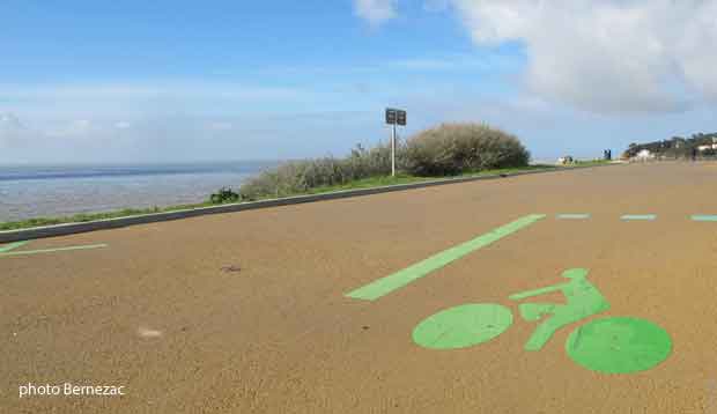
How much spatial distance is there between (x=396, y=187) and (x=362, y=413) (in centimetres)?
1428

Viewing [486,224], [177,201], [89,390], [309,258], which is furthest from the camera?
[177,201]

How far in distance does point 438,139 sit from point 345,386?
79.5 ft

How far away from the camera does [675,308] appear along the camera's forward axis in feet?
13.3

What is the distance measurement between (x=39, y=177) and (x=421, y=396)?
43264 mm

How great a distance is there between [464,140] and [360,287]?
946 inches

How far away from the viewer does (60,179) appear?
34406 mm

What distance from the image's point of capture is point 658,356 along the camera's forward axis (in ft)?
10.6

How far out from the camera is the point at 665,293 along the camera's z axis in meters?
4.42

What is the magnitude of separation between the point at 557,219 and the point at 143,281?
6690 millimetres

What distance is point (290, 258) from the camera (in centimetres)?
632

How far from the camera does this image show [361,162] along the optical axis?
74.1 ft

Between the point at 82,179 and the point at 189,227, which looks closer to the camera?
the point at 189,227

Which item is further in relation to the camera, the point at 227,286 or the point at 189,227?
the point at 189,227

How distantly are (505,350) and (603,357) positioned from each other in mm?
565

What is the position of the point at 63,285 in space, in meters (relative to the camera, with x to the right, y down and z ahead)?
(-2.91, 0.77, 5.29)

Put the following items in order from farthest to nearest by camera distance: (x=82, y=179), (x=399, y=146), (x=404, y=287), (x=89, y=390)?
1. (x=82, y=179)
2. (x=399, y=146)
3. (x=404, y=287)
4. (x=89, y=390)

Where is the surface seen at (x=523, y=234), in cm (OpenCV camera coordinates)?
(234, 39, 762)

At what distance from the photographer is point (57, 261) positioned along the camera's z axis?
254 inches

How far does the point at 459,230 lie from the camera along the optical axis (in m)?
8.10

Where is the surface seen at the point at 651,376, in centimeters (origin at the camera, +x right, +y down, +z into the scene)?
(163, 94, 299)

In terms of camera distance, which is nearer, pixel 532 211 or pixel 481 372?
pixel 481 372

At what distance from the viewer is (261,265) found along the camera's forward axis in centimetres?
598
